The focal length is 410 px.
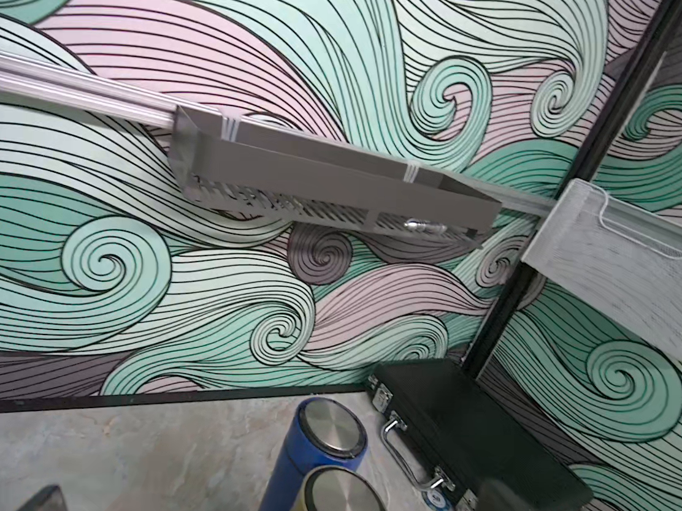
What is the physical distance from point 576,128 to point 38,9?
81.3 cm

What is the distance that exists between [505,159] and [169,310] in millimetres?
593

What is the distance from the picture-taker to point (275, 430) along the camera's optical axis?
61.8cm

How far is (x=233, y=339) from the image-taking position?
64.8 centimetres

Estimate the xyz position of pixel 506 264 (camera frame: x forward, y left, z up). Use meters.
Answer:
(0.899, -0.321, -0.019)

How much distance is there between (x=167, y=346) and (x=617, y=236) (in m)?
0.70

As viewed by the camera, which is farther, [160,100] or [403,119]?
[403,119]

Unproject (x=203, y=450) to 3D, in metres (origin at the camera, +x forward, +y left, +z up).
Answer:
(0.534, 0.188, -0.248)

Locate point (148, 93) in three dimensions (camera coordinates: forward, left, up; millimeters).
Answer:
(407, 203, 160)

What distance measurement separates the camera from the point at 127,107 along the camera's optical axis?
0.40m

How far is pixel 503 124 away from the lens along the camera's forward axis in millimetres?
710

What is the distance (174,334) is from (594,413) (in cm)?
72.8

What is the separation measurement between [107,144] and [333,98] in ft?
0.94

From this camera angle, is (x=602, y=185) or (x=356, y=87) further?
(x=602, y=185)

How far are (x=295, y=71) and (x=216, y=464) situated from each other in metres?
0.48

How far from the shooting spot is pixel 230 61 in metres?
0.46

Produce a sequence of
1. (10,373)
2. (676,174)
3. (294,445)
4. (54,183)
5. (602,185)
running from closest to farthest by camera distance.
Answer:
(294,445)
(54,183)
(10,373)
(676,174)
(602,185)

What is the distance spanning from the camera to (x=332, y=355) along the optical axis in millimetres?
777

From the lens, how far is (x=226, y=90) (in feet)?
1.55

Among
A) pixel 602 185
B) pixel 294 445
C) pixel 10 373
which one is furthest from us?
pixel 602 185

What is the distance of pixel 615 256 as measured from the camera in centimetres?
69.9

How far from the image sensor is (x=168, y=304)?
22.28 inches

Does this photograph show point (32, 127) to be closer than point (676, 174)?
Yes
